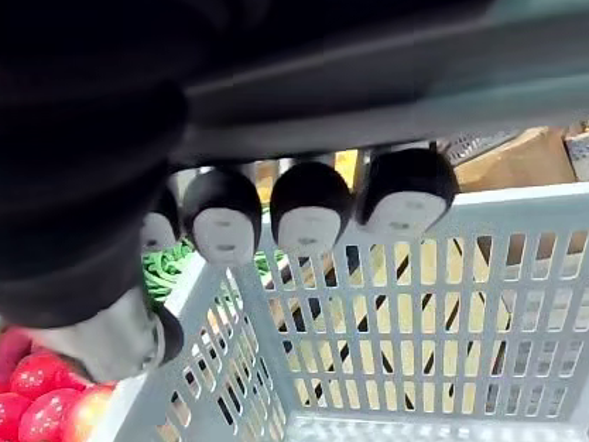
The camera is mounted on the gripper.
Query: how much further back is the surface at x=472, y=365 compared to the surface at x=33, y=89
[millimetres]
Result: 276 millimetres
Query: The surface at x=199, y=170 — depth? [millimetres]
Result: 93 millimetres
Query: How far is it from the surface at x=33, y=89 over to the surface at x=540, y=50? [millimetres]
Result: 73 millimetres
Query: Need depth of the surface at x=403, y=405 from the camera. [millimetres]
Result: 345 millimetres
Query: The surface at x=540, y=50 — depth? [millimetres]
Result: 74 millimetres
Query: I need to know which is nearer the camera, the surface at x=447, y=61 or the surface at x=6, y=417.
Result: the surface at x=447, y=61
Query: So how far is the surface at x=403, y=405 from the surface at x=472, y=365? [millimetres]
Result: 64 millimetres
